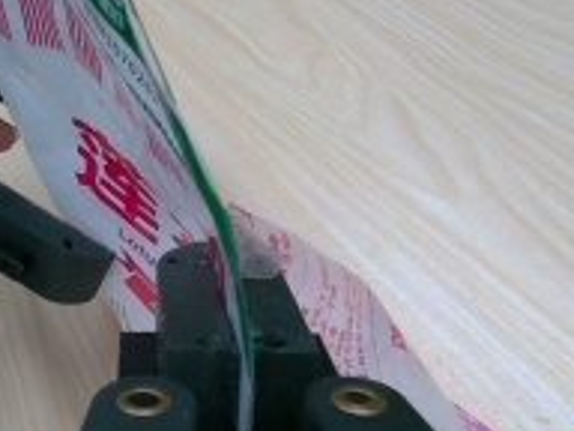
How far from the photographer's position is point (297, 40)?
362mm

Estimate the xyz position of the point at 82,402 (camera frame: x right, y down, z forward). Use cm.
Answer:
(-7.3, 6.8, 22.2)

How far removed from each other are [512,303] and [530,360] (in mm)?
23

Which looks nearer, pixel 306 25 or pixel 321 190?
pixel 321 190

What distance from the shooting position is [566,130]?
11.94 inches

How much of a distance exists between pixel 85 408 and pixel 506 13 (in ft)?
0.94

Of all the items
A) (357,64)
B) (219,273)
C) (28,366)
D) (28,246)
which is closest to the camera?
(219,273)

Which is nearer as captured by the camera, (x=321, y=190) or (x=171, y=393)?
(x=171, y=393)

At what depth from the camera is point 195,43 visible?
368 millimetres

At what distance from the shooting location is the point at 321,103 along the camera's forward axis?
1.070 ft

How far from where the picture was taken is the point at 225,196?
289 mm

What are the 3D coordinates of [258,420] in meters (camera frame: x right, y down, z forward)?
(-0.004, 0.025, 0.078)

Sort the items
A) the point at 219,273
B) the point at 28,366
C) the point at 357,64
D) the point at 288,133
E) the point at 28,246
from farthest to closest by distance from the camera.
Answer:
the point at 357,64 > the point at 288,133 > the point at 28,366 > the point at 28,246 > the point at 219,273

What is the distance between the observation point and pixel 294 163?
0.30 metres

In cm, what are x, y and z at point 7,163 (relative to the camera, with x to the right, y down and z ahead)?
(-14.1, -2.7, 31.2)

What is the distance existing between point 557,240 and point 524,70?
10.3 centimetres

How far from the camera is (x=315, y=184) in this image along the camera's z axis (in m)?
0.29

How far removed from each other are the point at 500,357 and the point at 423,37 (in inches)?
7.25

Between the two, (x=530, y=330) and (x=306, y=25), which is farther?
(x=306, y=25)

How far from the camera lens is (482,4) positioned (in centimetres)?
37.0

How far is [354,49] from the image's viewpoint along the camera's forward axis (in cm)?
35.3

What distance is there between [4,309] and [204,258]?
0.568 ft

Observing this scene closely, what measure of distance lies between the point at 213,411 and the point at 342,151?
0.763ft
